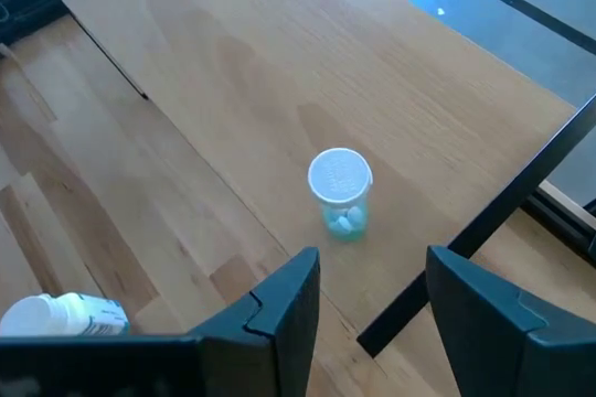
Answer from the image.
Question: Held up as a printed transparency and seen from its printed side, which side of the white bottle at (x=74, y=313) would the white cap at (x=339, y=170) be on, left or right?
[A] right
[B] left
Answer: A

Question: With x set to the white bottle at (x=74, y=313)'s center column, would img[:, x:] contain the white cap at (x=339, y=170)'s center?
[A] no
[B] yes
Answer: B

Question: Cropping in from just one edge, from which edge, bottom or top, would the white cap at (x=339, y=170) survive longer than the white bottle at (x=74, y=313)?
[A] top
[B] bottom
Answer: B

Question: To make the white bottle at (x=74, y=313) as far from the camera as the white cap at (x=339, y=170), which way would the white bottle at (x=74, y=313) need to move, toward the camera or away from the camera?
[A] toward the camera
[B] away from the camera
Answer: A

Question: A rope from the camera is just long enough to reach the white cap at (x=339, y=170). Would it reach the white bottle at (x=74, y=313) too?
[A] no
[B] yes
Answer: A

